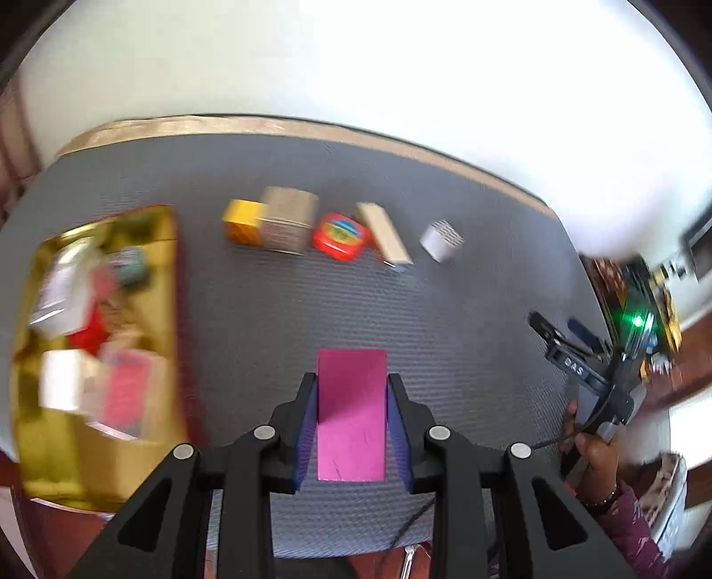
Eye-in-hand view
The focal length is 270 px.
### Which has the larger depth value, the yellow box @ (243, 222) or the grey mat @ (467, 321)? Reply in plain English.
Comparing the yellow box @ (243, 222) with the grey mat @ (467, 321), the object at greater depth is the grey mat.

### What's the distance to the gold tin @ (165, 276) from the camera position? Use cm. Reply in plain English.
The distance between the lens and the gold tin @ (165, 276) is 20.5 centimetres.

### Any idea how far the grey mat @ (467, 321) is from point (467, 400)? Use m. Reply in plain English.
The grey mat @ (467, 321) and point (467, 400) are 0.085 metres apart.

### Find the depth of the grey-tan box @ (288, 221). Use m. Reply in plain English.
The distance from the camera to the grey-tan box @ (288, 221) is 0.214 metres.

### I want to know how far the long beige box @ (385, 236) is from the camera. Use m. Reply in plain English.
The camera sees the long beige box @ (385, 236) at a depth of 0.266 metres.

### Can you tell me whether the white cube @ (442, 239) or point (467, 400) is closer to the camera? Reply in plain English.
Of the white cube @ (442, 239) and point (467, 400), nearest the camera position is point (467, 400).

